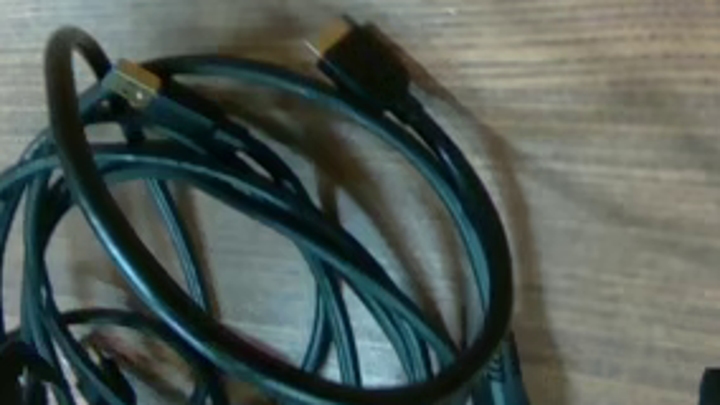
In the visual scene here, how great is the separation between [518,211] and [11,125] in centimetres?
17.9

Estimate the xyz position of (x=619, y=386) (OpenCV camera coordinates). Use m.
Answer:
(0.071, 0.050, 0.231)

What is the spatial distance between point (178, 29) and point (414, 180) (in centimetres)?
8.3

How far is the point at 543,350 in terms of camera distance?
0.775 ft

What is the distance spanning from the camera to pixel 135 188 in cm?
27.4

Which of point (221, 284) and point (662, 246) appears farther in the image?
point (221, 284)

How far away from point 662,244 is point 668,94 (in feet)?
0.129

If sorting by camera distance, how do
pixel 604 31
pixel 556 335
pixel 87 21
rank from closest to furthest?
pixel 604 31 → pixel 556 335 → pixel 87 21

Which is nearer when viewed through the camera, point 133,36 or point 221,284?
point 133,36

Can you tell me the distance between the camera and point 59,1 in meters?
0.255

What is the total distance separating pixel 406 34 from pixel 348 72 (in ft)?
0.061

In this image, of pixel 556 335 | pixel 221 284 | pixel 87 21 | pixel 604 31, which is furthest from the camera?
pixel 221 284

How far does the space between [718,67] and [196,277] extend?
0.568 ft

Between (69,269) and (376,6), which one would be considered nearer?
(376,6)

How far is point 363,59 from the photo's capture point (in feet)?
0.697

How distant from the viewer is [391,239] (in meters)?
0.241

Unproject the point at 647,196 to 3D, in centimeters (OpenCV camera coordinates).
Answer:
(7.2, -0.2, 20.4)

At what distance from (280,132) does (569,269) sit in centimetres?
9.0

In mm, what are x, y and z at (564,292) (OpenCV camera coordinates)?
(55, 24, 225)

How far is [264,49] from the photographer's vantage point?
232mm

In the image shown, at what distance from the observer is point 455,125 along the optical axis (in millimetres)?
217

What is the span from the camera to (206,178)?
224 millimetres

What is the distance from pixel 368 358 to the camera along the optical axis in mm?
262
